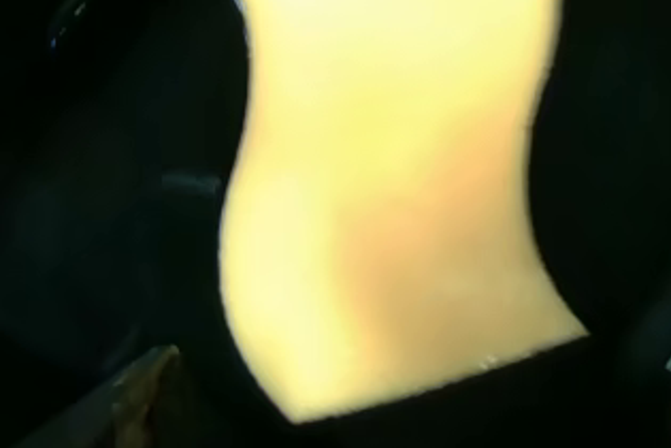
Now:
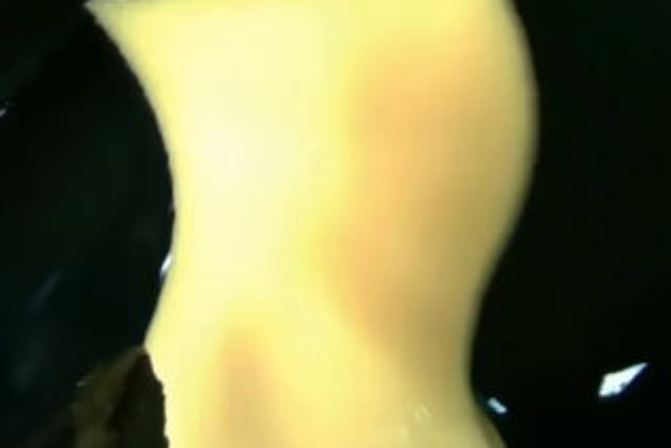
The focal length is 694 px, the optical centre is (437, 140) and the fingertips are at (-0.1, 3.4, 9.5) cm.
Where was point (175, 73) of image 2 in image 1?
out of view
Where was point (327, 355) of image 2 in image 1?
[399, 204]
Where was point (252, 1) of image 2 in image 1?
out of view
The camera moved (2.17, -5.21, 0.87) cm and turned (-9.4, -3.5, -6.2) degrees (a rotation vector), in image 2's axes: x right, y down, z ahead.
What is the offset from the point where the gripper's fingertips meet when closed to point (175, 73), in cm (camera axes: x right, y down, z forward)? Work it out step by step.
In image 1: out of view, so can't triangulate
Estimated depth ≈ 11.7 cm
Right of the camera = (x - centre x) · depth / focal length = (175 - 437) · 11.7 / 694 = -4.4 cm
Down from the camera = (y - centre y) · depth / focal length = (73 - 140) · 11.7 / 694 = -1.1 cm
Offset = (right, down, depth) - fingertips = (-4.4, -1.1, 11.7) - (-0.1, 3.4, 9.5) = (-4.3, -4.5, 2.2) cm
Between the fingers? no
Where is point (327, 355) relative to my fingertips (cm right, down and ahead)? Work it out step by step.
In image 1: (399, 204)
Lens distortion: small
Corrected for the turn = (399, 204) rotated by (9.4, 3.5, 6.2) degrees = (441, 88)
Parallax in y = 88 - 355 = -267 px
Pixels from centre = 88 - 140 = -52 px
Depth = (focal length · move down - pixels from centre · move ahead) / parallax = (694 · (-5.21) - (-52) · 0.87) / (-267) = (-3615.74 - (-45.24)) / (-267) = -3570.5 / (-267) = 13.4 cm
Right of the camera = (x - centre x) · depth / focal length = (327 - 437) · 13.4 / 694 = -2.1 cm
Down from the camera = (y - centre y) · depth / focal length = (355 - 140) · 13.4 / 694 = 4.2 cm
Offset = (right, down, depth) - fingertips = (-2.1, 4.2, 13.4) - (-0.1, 3.4, 9.5) = (-2.0, 0.8, 3.9) cm
Between the fingers? no
